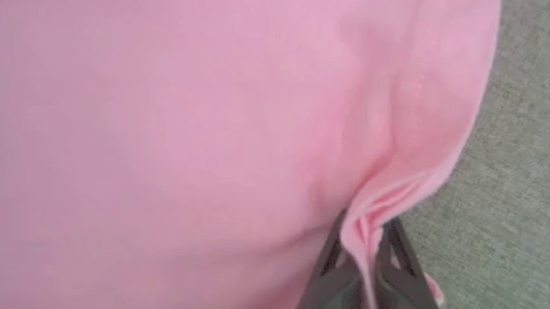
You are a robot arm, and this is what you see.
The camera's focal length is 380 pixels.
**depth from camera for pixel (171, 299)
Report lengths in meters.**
0.112

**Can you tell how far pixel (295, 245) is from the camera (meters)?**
0.104

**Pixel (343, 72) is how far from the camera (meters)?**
0.111

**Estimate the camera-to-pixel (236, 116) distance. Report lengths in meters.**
0.116

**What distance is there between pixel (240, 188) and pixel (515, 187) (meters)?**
0.077

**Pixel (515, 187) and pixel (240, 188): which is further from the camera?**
pixel (240, 188)

